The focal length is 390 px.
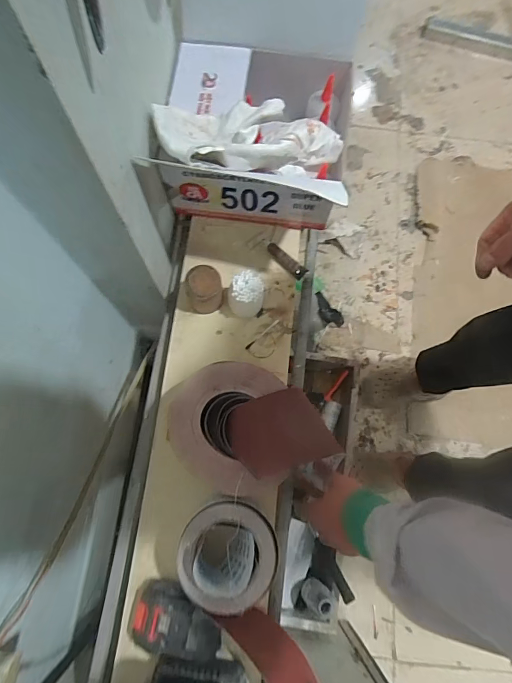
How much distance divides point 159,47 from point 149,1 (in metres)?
0.06

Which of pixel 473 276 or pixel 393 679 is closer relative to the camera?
pixel 393 679

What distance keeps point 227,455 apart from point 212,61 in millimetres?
614

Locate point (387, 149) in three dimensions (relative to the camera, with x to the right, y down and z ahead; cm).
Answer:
(46.4, -67.5, 138.2)

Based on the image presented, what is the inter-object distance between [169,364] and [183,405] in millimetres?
114

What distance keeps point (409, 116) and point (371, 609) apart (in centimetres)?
159.7

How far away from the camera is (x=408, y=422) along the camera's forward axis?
1.11 metres

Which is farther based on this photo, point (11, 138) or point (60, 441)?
point (60, 441)

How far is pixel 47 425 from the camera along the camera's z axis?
67.0 centimetres

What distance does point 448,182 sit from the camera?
53.43 inches

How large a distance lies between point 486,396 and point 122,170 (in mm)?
1072

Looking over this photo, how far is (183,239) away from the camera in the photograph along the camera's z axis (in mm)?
746

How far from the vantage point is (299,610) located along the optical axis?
0.90 meters

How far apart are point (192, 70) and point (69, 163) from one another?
38.6 centimetres

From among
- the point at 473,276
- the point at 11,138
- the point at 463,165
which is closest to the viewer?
the point at 11,138

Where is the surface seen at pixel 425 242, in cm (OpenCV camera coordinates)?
(55.1, -32.1, 127.3)

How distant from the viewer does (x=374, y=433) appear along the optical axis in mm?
1105

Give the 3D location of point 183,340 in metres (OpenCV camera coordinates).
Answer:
(-0.119, -0.001, 0.641)

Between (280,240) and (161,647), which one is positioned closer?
(161,647)

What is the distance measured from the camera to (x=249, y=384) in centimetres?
53.6

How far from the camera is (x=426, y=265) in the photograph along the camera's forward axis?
1265 mm

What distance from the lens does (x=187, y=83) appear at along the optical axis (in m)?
0.67

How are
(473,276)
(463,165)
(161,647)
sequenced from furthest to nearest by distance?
(463,165), (473,276), (161,647)
